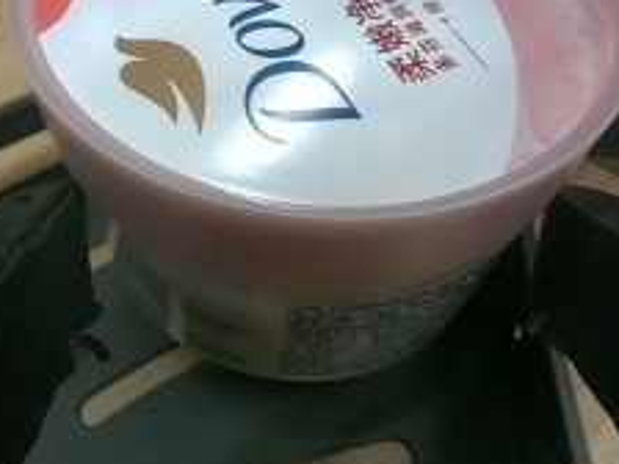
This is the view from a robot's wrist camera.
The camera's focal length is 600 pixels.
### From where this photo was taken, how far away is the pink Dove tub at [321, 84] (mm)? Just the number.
70

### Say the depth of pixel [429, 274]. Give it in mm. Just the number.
77

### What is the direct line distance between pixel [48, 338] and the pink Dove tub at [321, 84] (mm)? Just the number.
50

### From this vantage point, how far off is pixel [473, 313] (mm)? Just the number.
159

